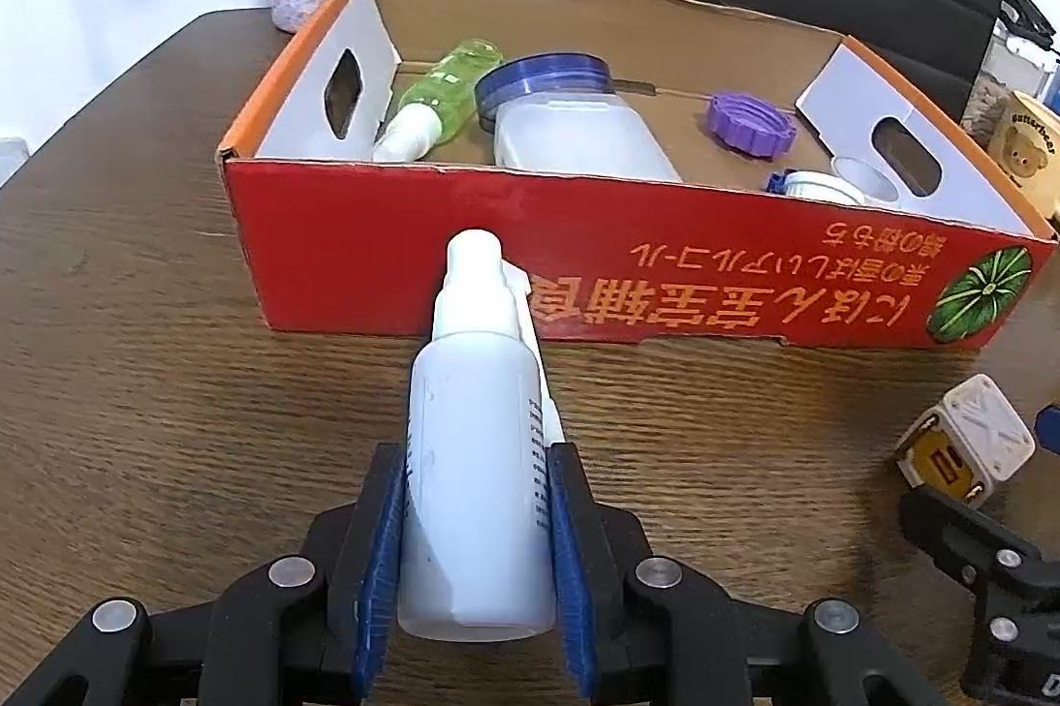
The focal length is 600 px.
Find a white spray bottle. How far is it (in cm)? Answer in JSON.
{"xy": [475, 522], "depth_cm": 9.6}
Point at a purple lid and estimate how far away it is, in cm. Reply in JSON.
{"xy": [749, 125], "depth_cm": 29.2}
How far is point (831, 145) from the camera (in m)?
0.319
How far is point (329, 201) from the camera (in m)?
0.156
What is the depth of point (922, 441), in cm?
15.5
